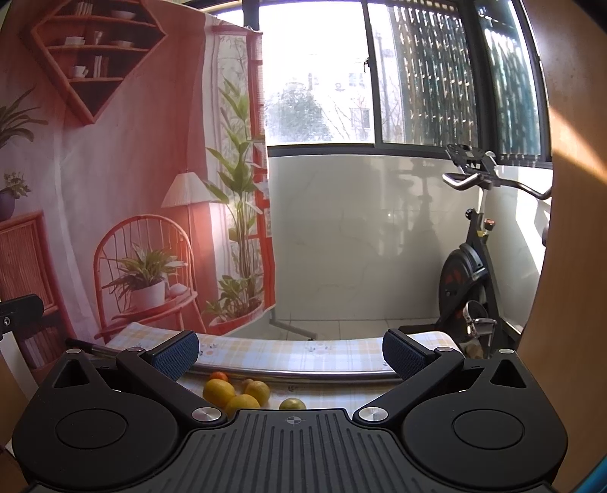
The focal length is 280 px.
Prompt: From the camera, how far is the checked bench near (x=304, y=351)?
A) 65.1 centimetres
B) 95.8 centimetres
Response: A) 65.1 centimetres

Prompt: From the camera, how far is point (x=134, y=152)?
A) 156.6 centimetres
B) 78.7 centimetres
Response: B) 78.7 centimetres

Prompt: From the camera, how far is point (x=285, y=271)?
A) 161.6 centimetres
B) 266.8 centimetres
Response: A) 161.6 centimetres

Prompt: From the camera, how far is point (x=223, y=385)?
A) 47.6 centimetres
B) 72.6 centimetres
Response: A) 47.6 centimetres

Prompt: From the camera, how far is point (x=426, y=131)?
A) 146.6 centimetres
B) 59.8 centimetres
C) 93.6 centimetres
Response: A) 146.6 centimetres

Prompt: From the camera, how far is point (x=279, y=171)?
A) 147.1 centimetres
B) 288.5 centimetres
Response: A) 147.1 centimetres

